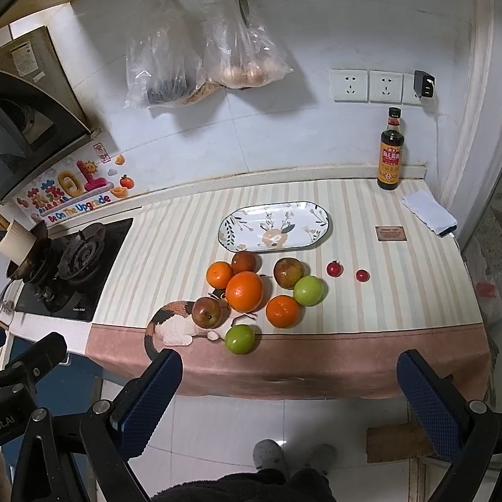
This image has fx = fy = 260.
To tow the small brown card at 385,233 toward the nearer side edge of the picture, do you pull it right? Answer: Yes
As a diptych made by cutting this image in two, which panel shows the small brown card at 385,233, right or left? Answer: Right
